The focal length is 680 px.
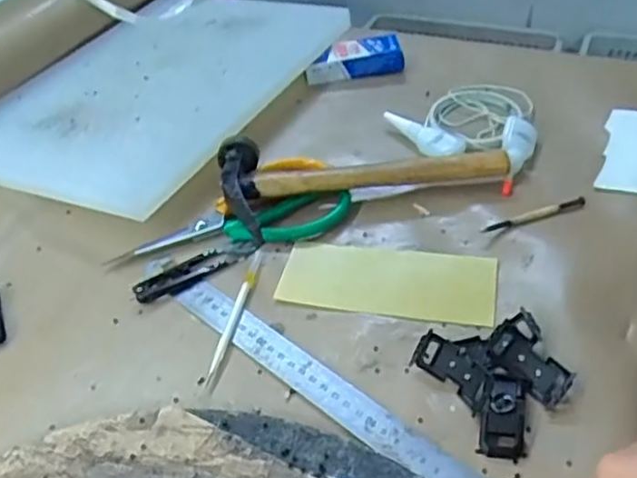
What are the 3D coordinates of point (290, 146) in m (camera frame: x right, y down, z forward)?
(-0.027, -0.093, 0.692)

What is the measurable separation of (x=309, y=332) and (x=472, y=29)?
1633 millimetres

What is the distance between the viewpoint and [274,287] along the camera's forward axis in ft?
1.674

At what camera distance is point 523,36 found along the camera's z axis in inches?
65.75

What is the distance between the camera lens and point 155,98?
68.7 cm

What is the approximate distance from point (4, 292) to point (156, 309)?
122 mm

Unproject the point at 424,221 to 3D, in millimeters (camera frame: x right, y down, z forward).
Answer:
(85, -14, 541)

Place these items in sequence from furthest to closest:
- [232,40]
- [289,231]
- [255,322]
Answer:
[232,40] → [289,231] → [255,322]

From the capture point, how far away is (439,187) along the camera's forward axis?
1.857 ft

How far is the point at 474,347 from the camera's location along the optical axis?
0.443 m

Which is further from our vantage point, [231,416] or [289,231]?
[289,231]

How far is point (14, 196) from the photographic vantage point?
24.84 inches

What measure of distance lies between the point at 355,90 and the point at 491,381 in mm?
416

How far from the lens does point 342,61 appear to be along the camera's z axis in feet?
2.441

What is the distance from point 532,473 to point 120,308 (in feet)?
1.017

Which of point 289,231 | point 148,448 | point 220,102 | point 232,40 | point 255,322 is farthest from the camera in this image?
point 232,40

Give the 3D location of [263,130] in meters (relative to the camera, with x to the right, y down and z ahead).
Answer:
(-0.054, -0.108, 0.686)

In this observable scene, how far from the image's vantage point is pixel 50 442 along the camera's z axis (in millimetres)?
417

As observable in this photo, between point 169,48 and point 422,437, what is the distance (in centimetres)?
55.7

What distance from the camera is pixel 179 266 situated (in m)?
0.537

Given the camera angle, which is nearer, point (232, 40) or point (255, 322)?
point (255, 322)

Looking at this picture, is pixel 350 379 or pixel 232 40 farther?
pixel 232 40

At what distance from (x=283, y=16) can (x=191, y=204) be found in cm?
33.2
